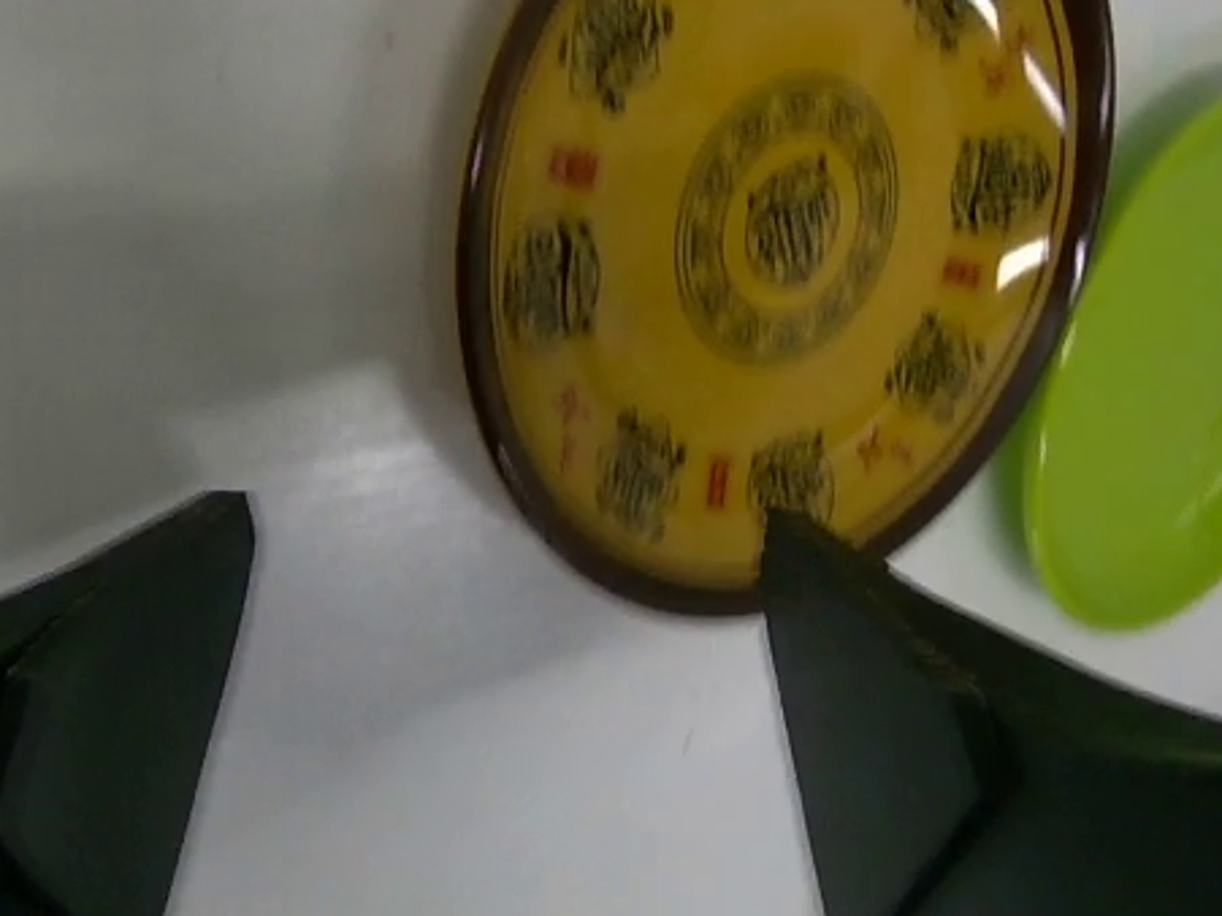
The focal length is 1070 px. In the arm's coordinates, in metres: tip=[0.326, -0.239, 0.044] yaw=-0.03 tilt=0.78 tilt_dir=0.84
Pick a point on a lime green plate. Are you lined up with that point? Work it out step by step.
Lime green plate: pixel (1196, 383)
Going straight down, the gripper lands at: (405, 460)
Gap right in the picture ≈ 0.238 m
Gap up in the picture ≈ -0.022 m (measured in the arm's xy plane; from this camera angle, the point appears above the landing spot)
Picture right, in the arm's axes = (cos(yaw), sin(yaw)) = (cos(-0.03), sin(-0.03)) = (1.000, -0.030)
Picture up, in the arm's axes = (-sin(yaw), cos(yaw)) = (0.030, 1.000)
Move = gap right × picture right + gap up × picture up = 0.238 × (1.000, -0.030) + (-0.022) × (0.030, 1.000) = (0.237, -0.029) m
New position = tip + move = (0.326, -0.239) + (0.237, -0.029) = (0.563, -0.268) m
Length of the move = √(0.237² + (-0.029)²) = 0.239 m
Lined up (within 0.02 m)? 0.239 ≥ 0.02, so no
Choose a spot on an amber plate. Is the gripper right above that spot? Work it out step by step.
Amber plate: pixel (787, 180)
Going straight down, the gripper lands at: (405, 460)
Gap right in the picture ≈ 0.075 m
Gap up in the picture ≈ 0.041 m
Picture right, in the arm's axes = (cos(yaw), sin(yaw)) = (cos(-0.03), sin(-0.03)) = (1.000, -0.030)
Picture up, in the arm's axes = (-sin(yaw), cos(yaw)) = (0.030, 1.000)
Move = gap right × picture right + gap up × picture up = 0.075 × (1.000, -0.030) + 0.041 × (0.030, 1.000) = (0.076, 0.039) m
New position = tip + move = (0.326, -0.239) + (0.076, 0.039) = (0.402, -0.200) m
Length of the move = √(0.076² + 0.039²) = 0.085 m
Lined up (within 0.02 m)? 0.085 ≥ 0.02, so no
